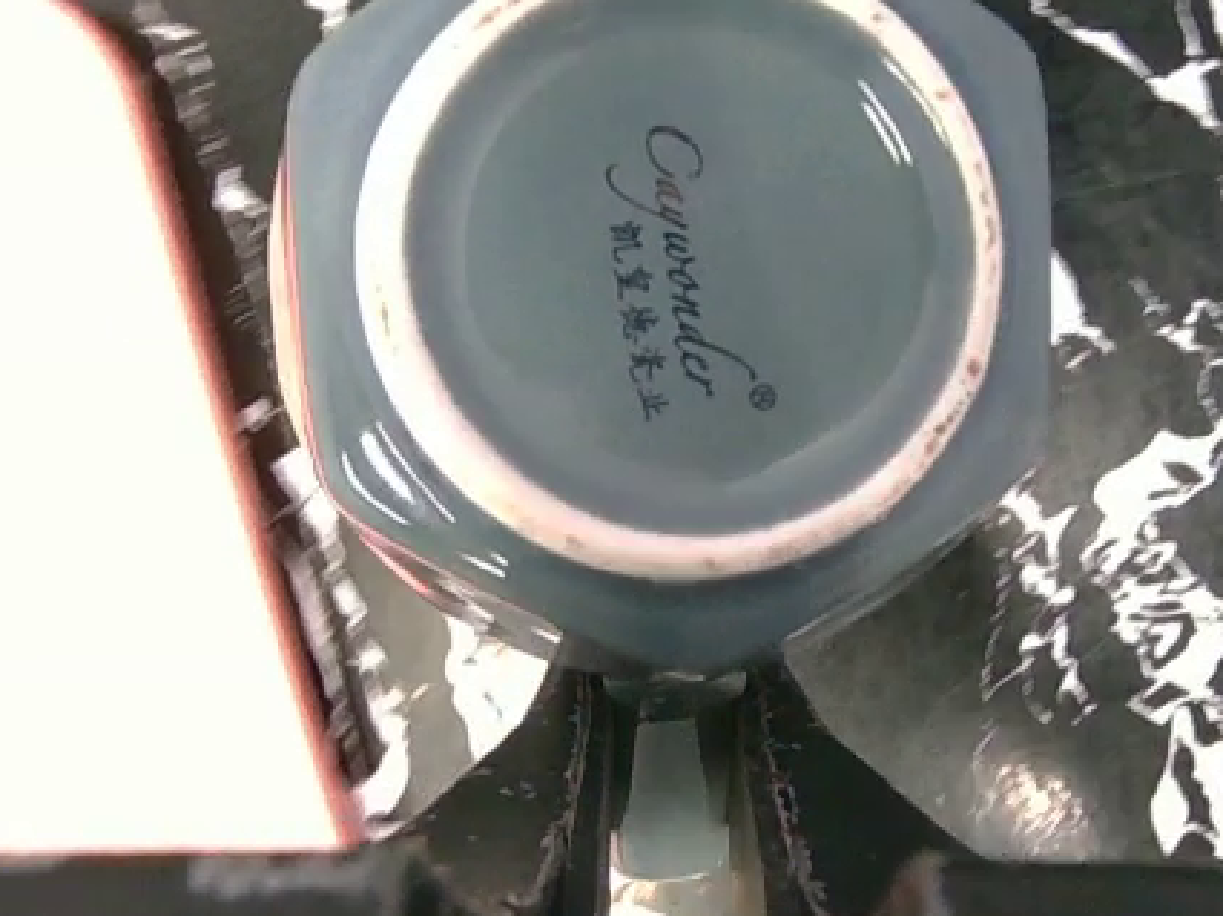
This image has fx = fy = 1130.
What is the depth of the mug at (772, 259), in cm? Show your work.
Real size ~ 5.7 cm
Edges: (274, 259), (1046, 259)
Size in pixels = 1046 - 274 = 772 px
Distance = focal length * real size / size in pixels = 1130 * 5.7 / 772 = 8.3 cm
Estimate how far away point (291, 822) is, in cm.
25.9
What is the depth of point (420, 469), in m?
0.078
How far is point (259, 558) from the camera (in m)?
0.245
